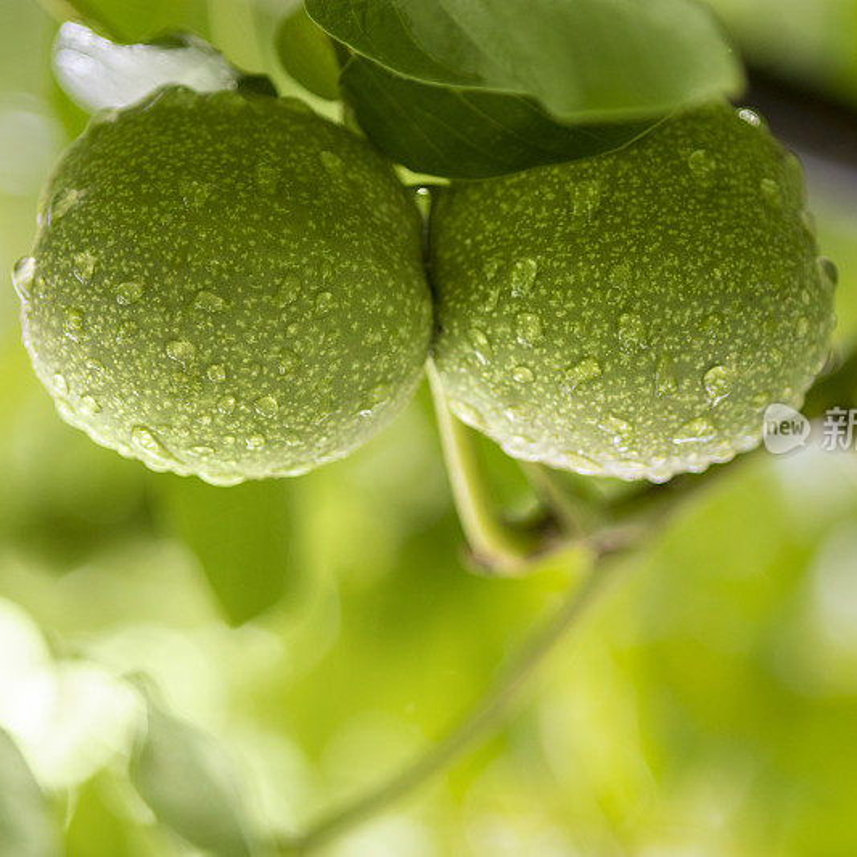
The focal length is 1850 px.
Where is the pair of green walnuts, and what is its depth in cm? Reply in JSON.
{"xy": [349, 293], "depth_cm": 20.8}
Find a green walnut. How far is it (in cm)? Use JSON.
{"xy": [227, 287], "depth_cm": 20.4}
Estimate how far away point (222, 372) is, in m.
0.207
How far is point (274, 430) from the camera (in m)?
0.213
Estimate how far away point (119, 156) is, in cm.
21.0
